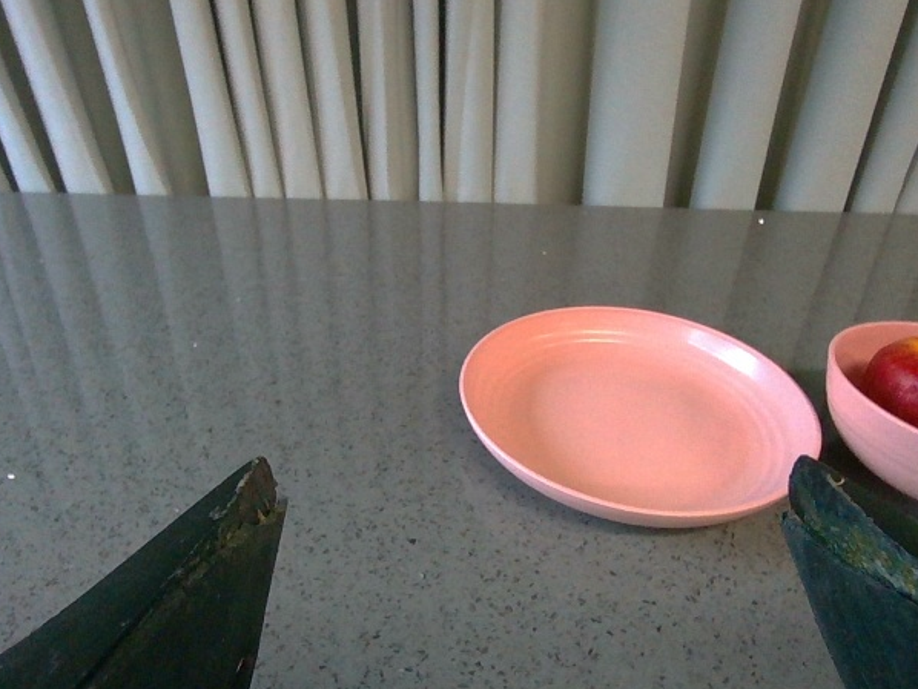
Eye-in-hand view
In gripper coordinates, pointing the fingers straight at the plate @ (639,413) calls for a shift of 3.8 inches to the right and 6.1 inches down.
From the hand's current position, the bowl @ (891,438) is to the right.
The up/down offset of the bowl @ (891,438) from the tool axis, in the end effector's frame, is 4.4 inches down.
